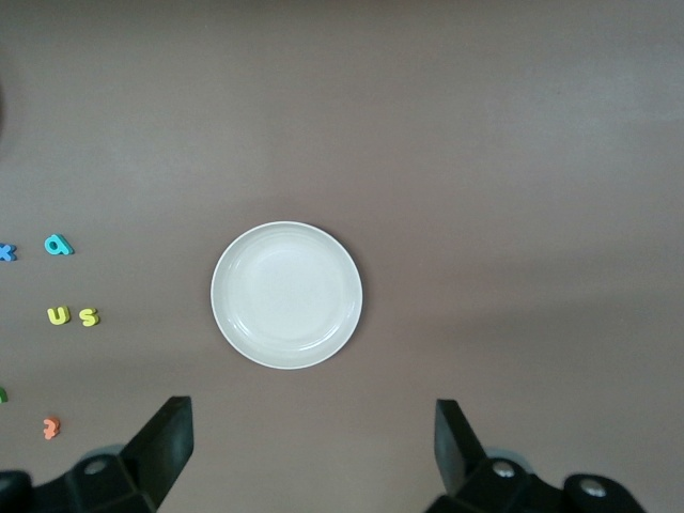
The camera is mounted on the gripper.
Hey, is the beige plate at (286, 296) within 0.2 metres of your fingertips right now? No.
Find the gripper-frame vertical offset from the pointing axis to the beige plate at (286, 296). 0.038 metres down.
